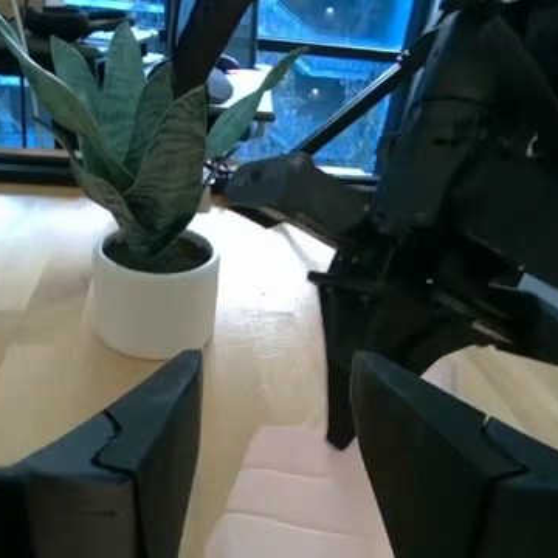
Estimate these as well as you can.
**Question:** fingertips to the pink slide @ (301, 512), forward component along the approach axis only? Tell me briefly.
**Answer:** 12.7 cm ahead.

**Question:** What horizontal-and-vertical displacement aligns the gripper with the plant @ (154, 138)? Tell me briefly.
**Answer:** Approximately 5.5 cm to the left and 3.6 cm up.

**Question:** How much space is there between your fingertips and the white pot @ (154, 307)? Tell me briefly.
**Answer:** Something like 26.5 cm.

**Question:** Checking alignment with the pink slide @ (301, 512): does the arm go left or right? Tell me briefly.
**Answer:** My answer: right.

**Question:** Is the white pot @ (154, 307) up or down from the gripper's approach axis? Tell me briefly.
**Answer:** Go down.

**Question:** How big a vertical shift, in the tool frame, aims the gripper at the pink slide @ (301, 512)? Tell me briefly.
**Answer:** Target offset 16.4 cm down.

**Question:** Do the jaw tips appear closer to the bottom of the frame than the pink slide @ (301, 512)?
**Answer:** No.

